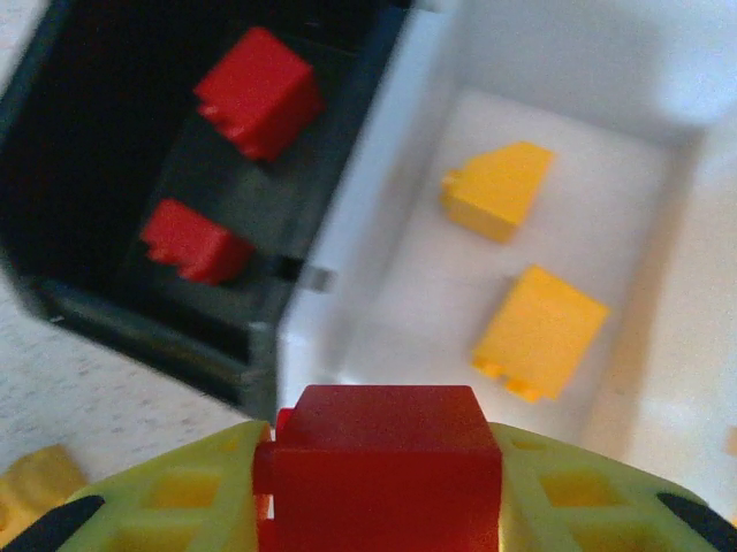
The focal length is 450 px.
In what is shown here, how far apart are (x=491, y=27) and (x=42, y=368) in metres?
0.250

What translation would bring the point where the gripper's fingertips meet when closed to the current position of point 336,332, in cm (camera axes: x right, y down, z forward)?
(-1.2, -1.8, 5.1)

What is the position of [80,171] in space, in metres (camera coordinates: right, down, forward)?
(-0.114, -0.043, 0.176)

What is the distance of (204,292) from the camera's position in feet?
0.685

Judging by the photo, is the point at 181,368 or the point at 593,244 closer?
the point at 181,368

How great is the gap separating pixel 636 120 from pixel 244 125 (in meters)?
0.162

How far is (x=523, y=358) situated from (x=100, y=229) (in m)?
0.183

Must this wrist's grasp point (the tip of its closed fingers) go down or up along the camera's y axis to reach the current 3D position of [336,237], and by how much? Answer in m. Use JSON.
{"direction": "up", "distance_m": 0.047}

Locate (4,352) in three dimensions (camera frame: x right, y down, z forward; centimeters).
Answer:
(-18.0, 3.5, 22.0)

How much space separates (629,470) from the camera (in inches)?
2.70

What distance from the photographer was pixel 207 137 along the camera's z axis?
22.0cm

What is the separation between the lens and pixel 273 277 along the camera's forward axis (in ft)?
0.416

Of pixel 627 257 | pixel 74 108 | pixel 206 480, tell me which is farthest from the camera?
pixel 627 257

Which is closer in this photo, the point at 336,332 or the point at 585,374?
the point at 336,332

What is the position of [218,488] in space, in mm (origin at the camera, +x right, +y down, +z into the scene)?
(-23, 31, 68)

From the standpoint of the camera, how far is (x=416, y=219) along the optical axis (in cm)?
20.1

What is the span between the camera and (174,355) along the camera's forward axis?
168 millimetres

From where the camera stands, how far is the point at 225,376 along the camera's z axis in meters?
0.162

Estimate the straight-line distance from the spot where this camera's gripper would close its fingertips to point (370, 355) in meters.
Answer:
0.102

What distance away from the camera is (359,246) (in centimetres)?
12.7

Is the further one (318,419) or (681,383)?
(681,383)

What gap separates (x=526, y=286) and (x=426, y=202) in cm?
6.3

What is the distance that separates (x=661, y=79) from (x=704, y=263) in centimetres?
6.9

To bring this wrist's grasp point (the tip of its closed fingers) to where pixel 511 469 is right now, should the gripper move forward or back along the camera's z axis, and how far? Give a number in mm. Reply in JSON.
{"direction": "back", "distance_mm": 24}

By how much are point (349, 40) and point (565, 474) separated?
201mm

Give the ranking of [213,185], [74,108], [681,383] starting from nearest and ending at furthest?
1. [681,383]
2. [74,108]
3. [213,185]

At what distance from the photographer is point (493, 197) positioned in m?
0.167
